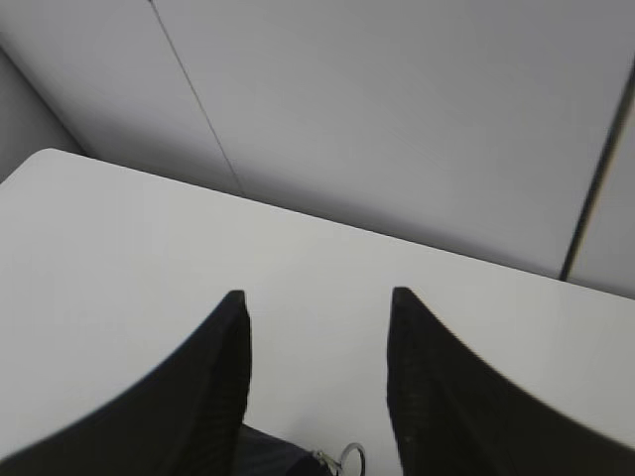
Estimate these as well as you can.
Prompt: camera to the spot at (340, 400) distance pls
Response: around 429 millimeters

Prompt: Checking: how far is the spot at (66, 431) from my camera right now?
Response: around 65 millimeters

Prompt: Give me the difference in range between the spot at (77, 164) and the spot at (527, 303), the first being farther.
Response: around 259 millimeters

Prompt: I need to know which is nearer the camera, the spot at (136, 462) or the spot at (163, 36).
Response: the spot at (136, 462)

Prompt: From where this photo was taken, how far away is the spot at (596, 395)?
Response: around 389 millimeters

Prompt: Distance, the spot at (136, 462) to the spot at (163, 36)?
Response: around 484 millimeters

